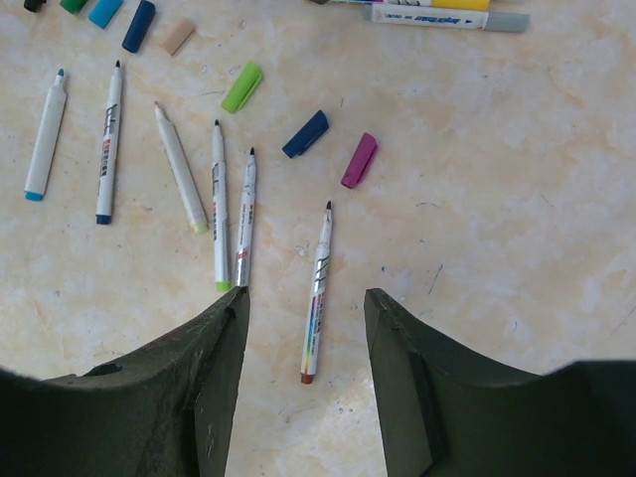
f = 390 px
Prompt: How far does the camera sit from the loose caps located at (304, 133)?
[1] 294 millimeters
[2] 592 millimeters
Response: 1

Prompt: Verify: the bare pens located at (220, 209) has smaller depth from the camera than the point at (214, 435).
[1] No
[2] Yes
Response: 1

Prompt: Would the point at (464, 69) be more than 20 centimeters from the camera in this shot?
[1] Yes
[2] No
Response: 1

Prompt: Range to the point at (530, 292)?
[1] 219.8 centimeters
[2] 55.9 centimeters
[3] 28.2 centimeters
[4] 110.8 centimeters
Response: 3

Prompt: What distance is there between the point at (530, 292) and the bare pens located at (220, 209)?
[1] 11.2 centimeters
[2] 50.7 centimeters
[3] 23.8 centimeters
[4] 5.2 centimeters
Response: 3

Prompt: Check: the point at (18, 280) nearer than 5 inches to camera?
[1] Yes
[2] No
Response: 2

